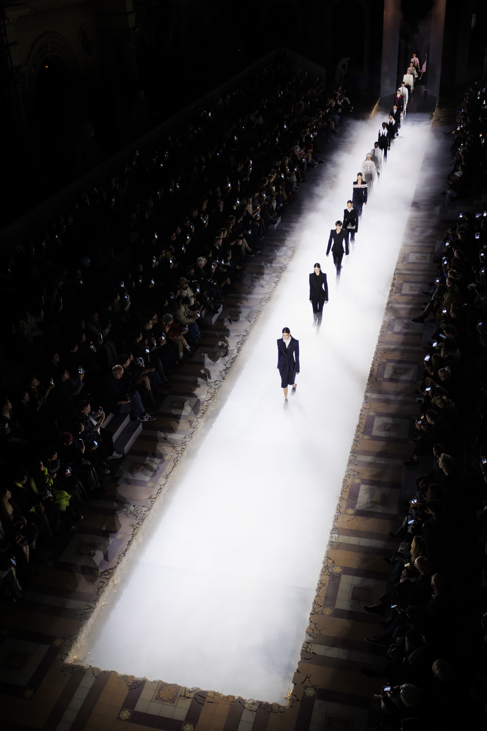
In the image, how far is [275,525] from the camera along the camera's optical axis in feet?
27.9

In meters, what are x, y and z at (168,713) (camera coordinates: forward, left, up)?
(6.60, 0.75, -3.49)

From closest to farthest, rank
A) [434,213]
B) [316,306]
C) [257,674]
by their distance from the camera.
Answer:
[257,674], [316,306], [434,213]

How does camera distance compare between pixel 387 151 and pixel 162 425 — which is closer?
pixel 162 425

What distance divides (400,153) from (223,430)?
15.8 meters

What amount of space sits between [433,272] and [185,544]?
29.3 feet

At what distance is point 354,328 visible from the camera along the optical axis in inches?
502

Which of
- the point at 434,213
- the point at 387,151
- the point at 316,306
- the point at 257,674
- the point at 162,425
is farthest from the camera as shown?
the point at 387,151

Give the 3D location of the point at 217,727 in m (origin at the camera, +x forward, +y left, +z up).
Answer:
(6.46, 0.26, -3.55)

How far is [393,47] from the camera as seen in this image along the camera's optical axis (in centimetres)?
2995

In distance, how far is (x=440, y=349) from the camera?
945cm

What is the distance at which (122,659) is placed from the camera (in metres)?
7.13

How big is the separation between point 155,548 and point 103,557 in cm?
66

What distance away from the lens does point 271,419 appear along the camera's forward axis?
411 inches

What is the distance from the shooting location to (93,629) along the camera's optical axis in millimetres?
7469

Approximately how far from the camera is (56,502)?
328 inches

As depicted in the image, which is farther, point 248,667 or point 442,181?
point 442,181

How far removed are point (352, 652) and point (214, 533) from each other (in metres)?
2.32

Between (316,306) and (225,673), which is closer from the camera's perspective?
(225,673)

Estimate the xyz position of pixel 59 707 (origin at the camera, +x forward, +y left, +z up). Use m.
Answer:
(6.71, 1.88, -3.49)

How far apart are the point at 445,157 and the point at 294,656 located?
1874 centimetres

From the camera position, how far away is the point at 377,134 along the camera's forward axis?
2497 centimetres

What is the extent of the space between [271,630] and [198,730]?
1291mm
